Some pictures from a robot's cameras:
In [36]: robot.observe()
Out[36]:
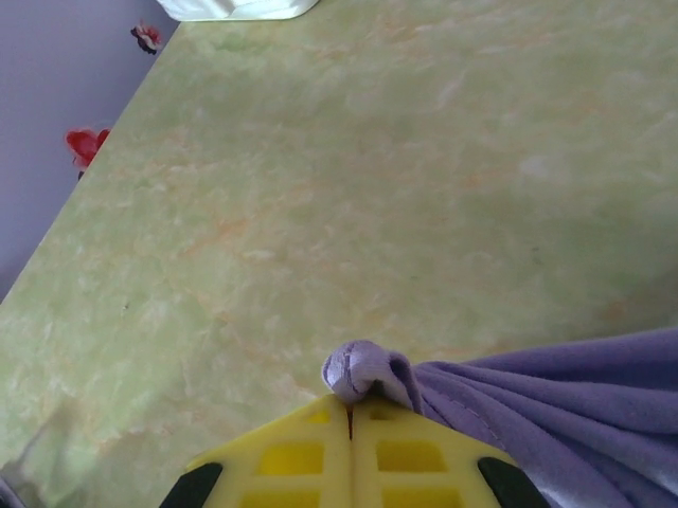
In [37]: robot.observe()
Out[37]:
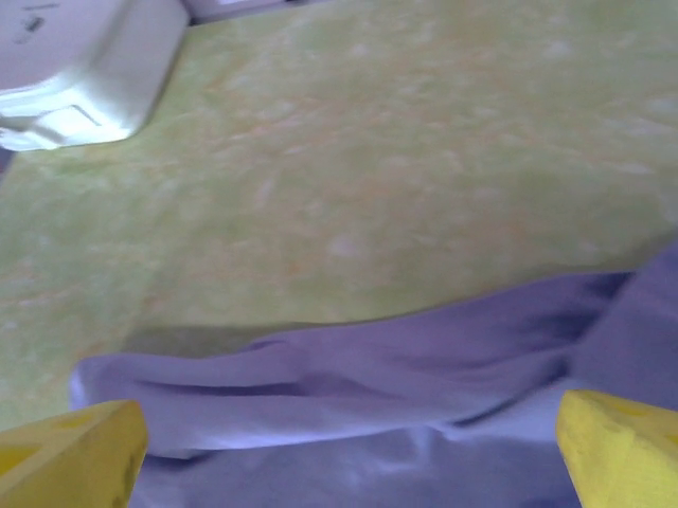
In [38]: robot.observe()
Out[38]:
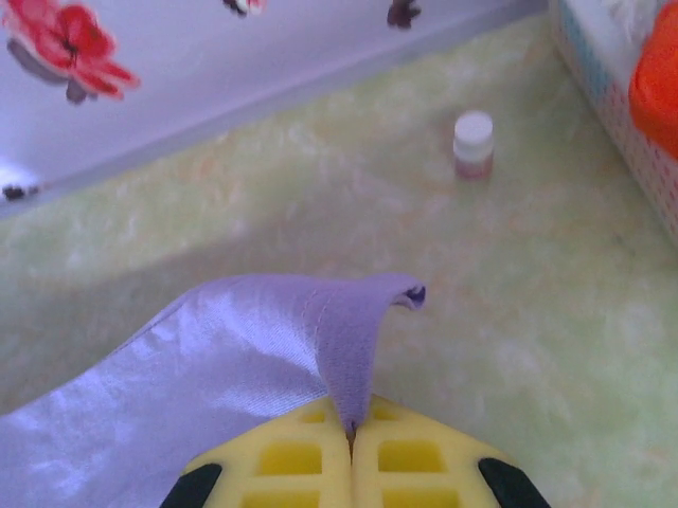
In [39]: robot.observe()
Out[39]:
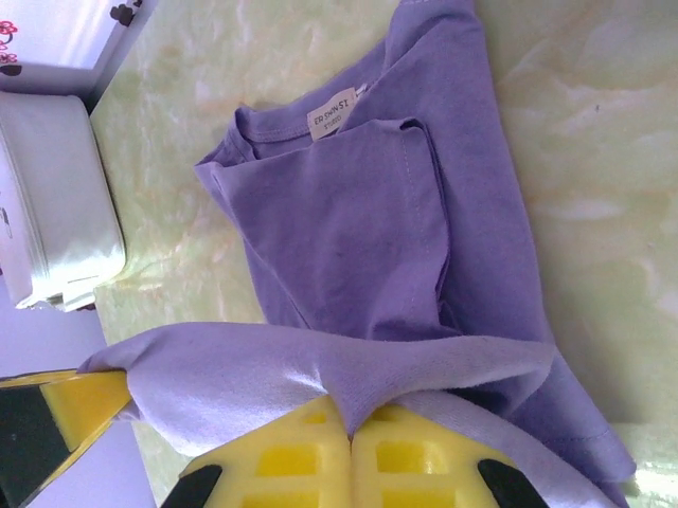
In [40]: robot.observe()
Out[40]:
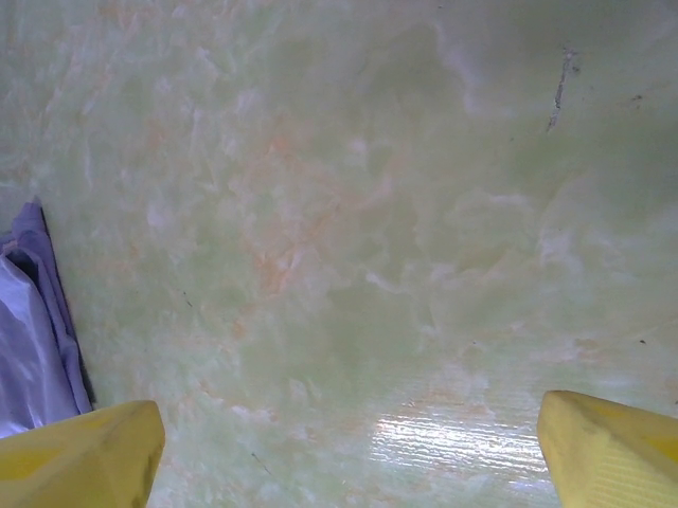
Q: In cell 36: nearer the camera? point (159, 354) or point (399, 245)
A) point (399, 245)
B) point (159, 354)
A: A
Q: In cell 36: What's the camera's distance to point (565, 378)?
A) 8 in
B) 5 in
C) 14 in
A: A
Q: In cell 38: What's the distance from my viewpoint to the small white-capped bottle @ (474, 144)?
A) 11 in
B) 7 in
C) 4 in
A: A
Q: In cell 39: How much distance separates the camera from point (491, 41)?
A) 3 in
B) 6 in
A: B
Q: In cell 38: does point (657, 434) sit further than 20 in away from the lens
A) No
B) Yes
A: A
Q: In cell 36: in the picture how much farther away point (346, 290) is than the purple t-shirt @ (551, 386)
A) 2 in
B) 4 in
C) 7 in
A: B
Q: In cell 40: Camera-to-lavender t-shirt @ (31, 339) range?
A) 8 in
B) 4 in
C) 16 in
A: C
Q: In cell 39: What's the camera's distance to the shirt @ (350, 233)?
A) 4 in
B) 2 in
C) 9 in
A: C
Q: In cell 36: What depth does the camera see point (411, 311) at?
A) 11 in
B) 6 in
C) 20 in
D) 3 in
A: A
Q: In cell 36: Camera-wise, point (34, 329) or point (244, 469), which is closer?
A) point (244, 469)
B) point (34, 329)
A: A
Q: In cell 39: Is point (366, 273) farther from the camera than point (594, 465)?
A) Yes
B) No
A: A
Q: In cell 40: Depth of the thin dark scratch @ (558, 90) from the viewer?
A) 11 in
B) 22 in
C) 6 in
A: C
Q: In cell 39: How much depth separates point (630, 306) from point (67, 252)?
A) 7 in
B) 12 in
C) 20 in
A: B
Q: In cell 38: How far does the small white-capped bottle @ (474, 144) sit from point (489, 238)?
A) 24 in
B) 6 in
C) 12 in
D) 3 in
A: D
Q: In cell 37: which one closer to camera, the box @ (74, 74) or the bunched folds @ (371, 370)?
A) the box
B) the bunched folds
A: B
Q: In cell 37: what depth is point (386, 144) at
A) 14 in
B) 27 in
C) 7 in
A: A
